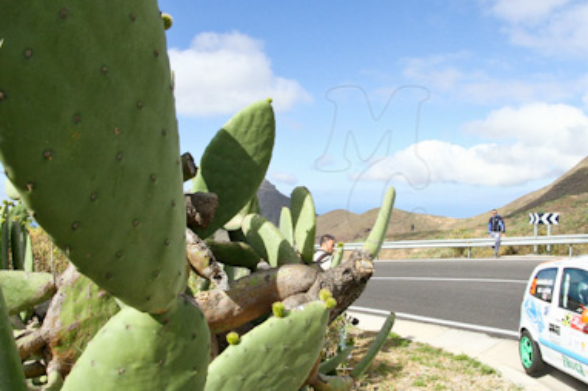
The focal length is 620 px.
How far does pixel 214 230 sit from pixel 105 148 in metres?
2.10

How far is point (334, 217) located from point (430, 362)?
4023cm

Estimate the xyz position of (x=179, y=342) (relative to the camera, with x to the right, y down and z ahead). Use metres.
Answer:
(-0.36, 0.46, 1.93)

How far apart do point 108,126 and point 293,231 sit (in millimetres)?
3305

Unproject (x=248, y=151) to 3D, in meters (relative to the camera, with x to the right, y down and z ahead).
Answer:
(-0.26, -0.25, 3.57)

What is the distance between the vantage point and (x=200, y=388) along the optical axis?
2052 millimetres

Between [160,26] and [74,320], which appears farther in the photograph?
[74,320]

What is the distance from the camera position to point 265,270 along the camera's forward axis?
321 centimetres

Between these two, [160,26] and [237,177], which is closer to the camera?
[160,26]

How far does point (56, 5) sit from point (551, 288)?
22.9 ft

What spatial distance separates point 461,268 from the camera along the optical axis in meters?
18.4

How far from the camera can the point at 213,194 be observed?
11.5 ft

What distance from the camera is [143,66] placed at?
152 cm

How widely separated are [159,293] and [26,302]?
2066 mm

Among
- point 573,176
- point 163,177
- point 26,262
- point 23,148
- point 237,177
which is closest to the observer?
point 23,148

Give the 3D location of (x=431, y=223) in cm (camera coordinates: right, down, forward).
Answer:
(1159, 243, 5232)

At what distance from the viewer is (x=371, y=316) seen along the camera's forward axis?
39.4 feet

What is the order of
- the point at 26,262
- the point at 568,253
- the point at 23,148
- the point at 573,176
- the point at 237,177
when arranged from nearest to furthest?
the point at 23,148
the point at 237,177
the point at 26,262
the point at 568,253
the point at 573,176

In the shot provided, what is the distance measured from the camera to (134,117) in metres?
1.53

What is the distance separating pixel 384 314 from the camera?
12.2 meters

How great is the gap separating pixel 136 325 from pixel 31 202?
0.63 m

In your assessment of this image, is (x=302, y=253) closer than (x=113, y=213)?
No

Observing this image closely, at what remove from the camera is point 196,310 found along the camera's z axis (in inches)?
78.1
